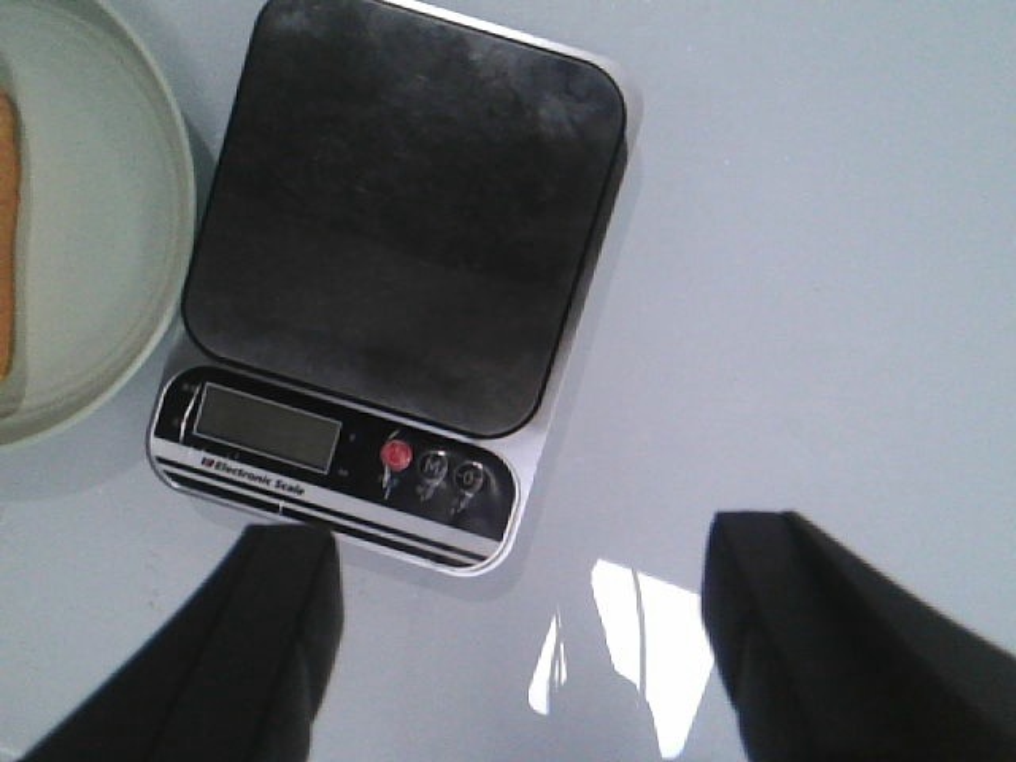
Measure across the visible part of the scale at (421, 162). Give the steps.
Actual size ≈ 13.8 cm
Edge pixels: (204, 222), (573, 327)
Size in pixels = √((573 - 204)² + (327 - 222)²) = 384 px
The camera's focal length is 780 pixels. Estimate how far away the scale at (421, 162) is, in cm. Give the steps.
Distance = focal length × actual size / size in pixels = 780 × 13.8 / 384 = 28.0 cm
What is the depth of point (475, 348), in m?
0.28
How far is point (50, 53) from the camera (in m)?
0.31
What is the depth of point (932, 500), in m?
0.31
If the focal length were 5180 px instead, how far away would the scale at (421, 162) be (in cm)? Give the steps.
Distance = focal length × actual size / size in pixels = 5180 × 13.8 / 384 = 186.2 cm
